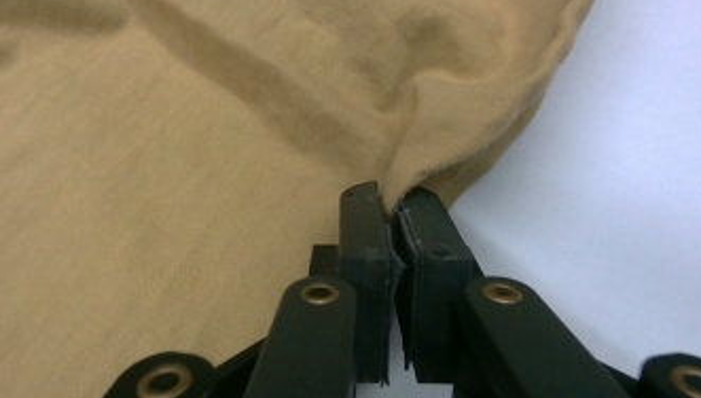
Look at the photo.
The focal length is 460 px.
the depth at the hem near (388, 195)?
9.4 centimeters
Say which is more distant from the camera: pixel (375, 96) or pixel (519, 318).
pixel (375, 96)
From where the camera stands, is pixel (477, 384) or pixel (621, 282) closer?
pixel (477, 384)
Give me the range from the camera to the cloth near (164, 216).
9.9 centimeters
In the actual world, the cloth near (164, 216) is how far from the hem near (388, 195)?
4.8 centimeters
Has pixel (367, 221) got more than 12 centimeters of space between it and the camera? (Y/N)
N
